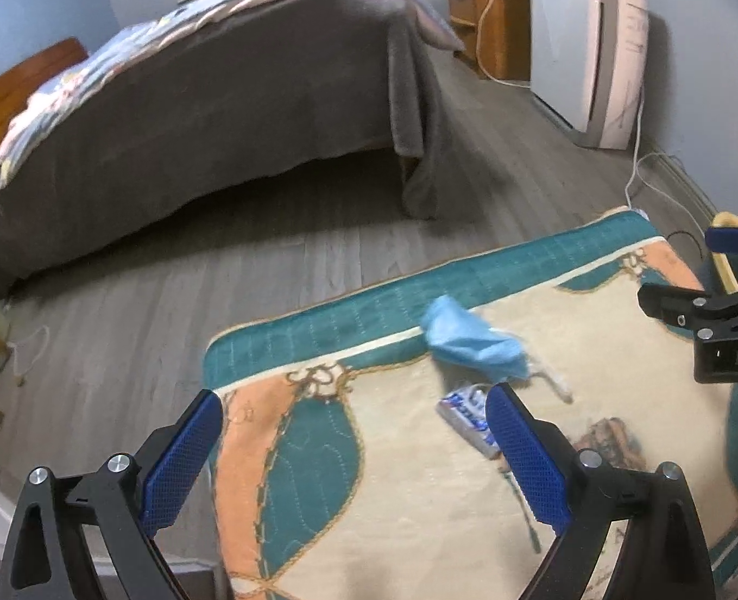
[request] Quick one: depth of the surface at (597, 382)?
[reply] 8.4 inches.
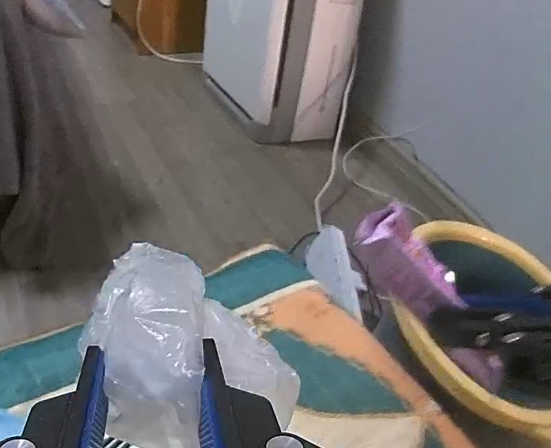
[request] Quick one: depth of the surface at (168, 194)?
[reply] 35.1 inches.
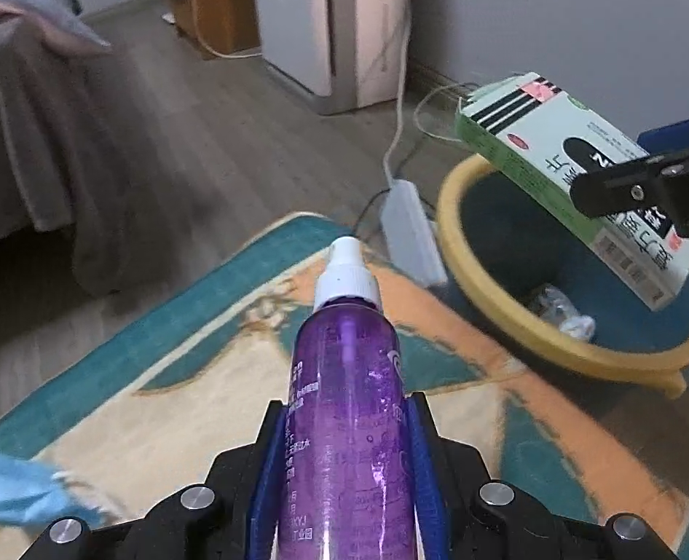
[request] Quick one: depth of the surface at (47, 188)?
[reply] 19.6 inches.
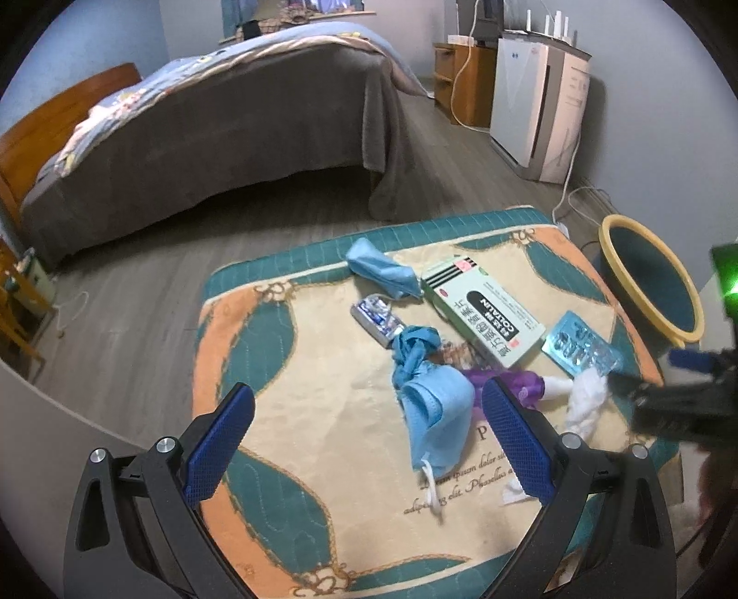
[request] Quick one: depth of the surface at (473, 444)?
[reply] 8.0 inches.
